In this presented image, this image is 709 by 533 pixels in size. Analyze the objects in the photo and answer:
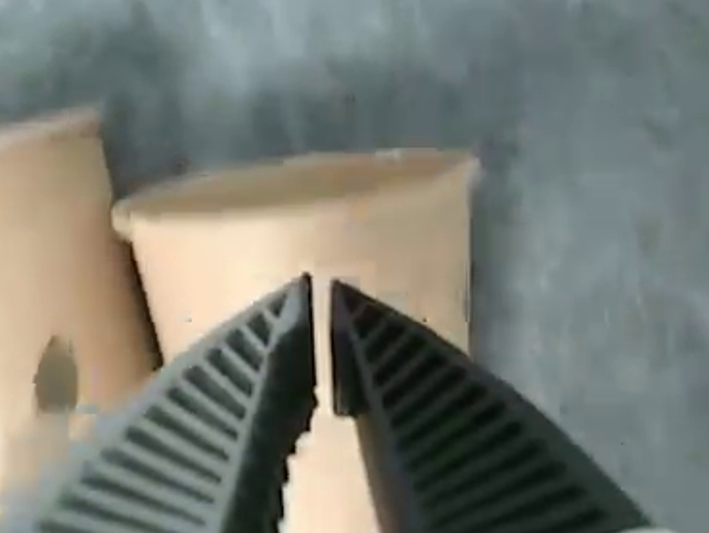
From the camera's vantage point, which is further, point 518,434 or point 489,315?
point 489,315

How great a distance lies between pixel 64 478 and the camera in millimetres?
94

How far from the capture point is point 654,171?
0.20 meters

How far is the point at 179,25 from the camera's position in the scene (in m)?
0.20

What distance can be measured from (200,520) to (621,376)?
0.15m

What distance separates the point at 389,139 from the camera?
0.20 m

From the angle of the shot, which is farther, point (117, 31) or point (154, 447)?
point (117, 31)

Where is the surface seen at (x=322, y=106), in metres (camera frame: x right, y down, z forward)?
(-0.007, -0.038, 0.203)

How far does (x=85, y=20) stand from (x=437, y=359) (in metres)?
0.13

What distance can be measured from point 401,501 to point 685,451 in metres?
0.15

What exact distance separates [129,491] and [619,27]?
0.15 metres

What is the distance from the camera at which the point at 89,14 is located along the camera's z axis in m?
0.20

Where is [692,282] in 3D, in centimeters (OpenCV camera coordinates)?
(8.0, 0.4, 20.4)

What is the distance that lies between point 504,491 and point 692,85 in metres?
0.14

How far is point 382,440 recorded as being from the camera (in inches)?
3.95

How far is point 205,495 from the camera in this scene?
91mm

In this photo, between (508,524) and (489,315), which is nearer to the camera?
(508,524)

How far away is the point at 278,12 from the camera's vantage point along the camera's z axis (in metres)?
0.20

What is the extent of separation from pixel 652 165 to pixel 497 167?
0.118 feet

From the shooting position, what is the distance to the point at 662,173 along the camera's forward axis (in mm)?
200

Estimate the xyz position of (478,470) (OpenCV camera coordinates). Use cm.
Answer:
(1.3, 2.1, 9.4)
